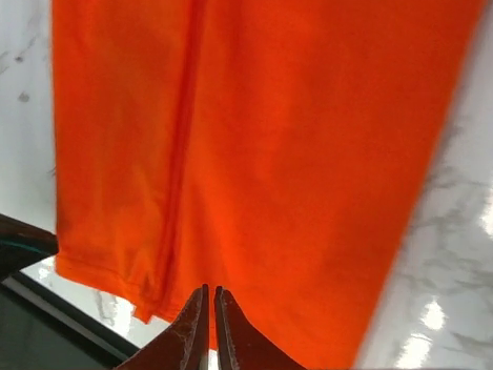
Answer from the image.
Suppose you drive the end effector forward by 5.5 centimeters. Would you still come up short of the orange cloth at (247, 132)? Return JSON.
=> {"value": true}
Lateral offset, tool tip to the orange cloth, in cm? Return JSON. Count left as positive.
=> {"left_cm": -1.8}
